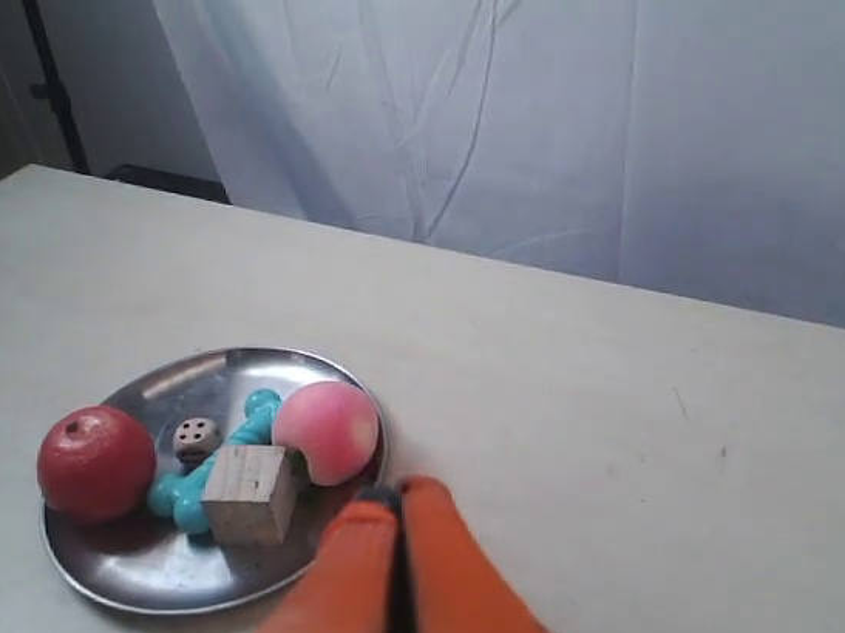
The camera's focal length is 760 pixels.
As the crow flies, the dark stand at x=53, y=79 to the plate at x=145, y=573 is 83 cm.
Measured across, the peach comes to 7 cm.
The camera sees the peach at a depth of 54 cm.
